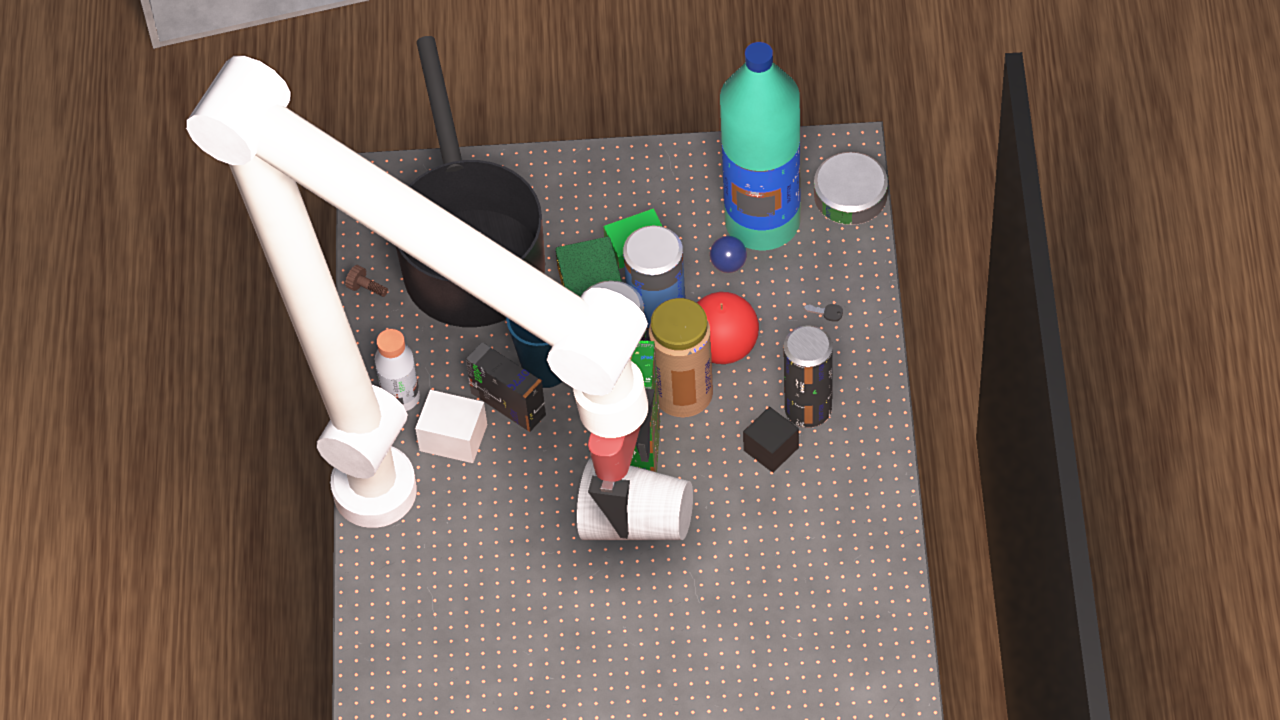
(1) Estimate how far from the lens the can at (808, 376) is. A rough figure will do.
Solution: Looks like 3.7 m.
(2) How long is the box at (506, 386) please? A rough figure will do.
Solution: Around 0.1 m long.
(3) Verify: width of the block at (451, 426) > 0.03 m? True or false?
Solution: true
